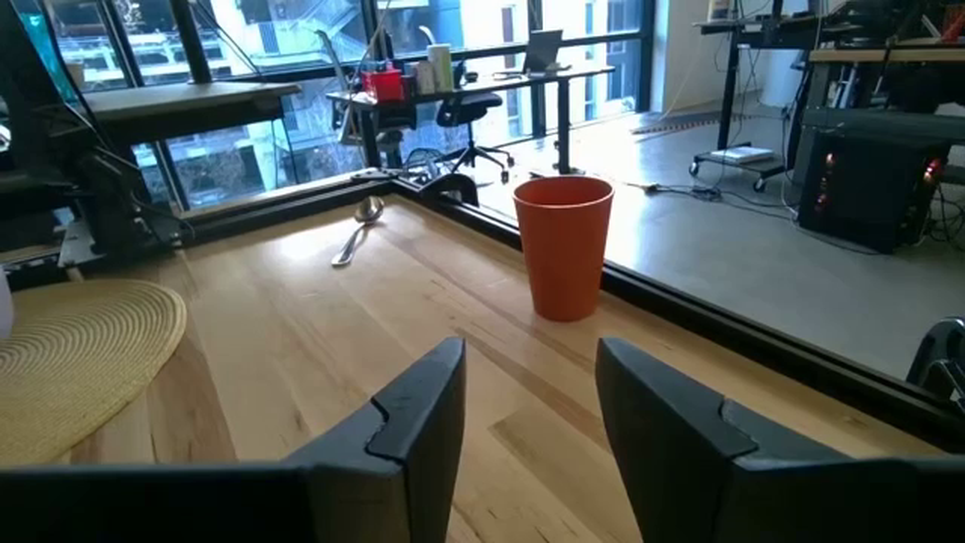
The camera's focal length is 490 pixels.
Prompt: State the distance between the gripper fingertips and the orange cup at 554,264.
1. 274 mm
2. 553 mm
Response: 1

